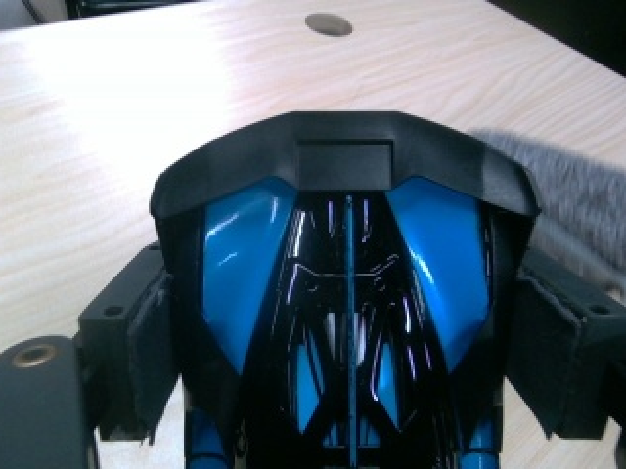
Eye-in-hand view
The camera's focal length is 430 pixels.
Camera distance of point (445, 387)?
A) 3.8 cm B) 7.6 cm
B
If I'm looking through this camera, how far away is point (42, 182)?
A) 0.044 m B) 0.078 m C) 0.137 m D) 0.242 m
D
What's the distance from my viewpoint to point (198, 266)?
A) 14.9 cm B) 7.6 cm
B
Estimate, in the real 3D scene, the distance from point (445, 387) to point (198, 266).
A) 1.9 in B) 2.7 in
A
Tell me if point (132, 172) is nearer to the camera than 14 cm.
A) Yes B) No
B
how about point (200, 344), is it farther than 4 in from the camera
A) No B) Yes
A
